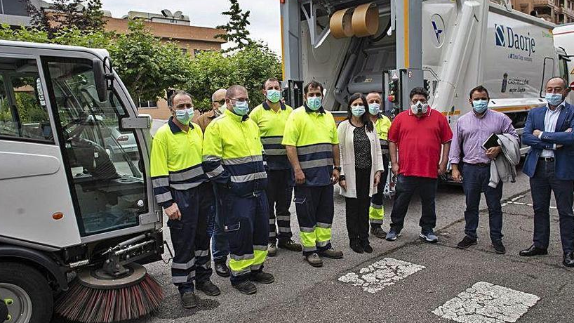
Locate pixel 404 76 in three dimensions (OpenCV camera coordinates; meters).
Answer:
(1.56, -1.12, 5.91)

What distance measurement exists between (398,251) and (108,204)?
9.69 feet

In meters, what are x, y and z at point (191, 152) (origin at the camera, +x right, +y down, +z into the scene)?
(-0.76, -0.07, 3.55)

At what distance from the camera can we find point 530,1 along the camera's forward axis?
58434 millimetres

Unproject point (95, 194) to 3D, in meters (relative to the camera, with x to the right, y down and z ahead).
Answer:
(-1.40, 0.24, 3.27)

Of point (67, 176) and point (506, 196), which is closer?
point (67, 176)

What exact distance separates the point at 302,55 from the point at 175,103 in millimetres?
4253

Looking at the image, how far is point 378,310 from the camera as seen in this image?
11.2ft

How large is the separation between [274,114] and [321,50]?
3.30 m

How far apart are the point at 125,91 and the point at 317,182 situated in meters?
1.94

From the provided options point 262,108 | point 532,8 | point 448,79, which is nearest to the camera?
point 262,108

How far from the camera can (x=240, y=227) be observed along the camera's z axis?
149 inches

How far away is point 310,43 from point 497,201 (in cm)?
417

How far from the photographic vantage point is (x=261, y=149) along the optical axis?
397cm

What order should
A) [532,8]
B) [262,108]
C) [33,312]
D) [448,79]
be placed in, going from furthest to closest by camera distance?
[532,8]
[448,79]
[262,108]
[33,312]

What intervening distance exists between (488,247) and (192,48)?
119 ft

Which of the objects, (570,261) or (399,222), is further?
(399,222)

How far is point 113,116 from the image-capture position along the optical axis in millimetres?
3344

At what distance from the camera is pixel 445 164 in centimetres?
496

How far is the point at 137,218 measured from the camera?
3.49 metres

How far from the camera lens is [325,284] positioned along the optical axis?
394cm

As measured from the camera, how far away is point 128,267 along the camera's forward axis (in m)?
3.46

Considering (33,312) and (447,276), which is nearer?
(33,312)
